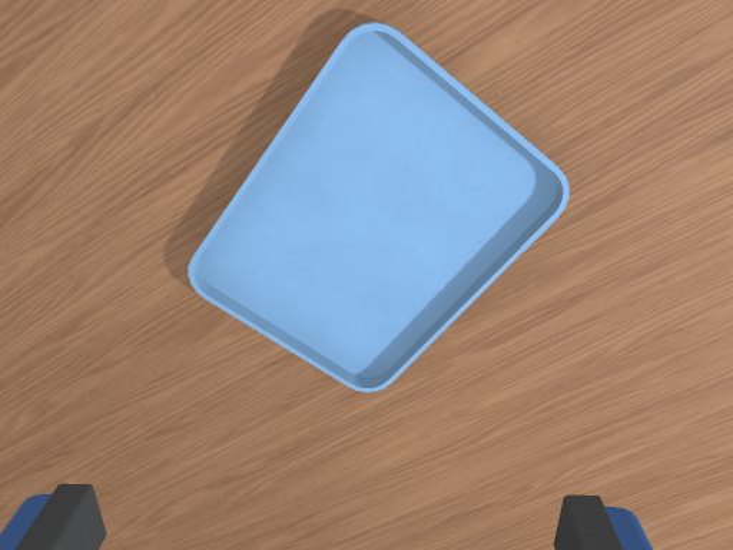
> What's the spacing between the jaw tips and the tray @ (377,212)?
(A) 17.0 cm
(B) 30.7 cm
(B)
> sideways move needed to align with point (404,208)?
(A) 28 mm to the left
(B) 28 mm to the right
(B)
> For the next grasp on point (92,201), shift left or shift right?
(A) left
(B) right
(A)
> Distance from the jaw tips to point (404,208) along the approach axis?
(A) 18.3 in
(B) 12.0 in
(B)
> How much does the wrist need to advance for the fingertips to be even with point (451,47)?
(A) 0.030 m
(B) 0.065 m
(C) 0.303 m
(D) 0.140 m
(C)
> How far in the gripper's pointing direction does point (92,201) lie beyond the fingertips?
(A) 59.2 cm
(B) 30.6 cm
(B)
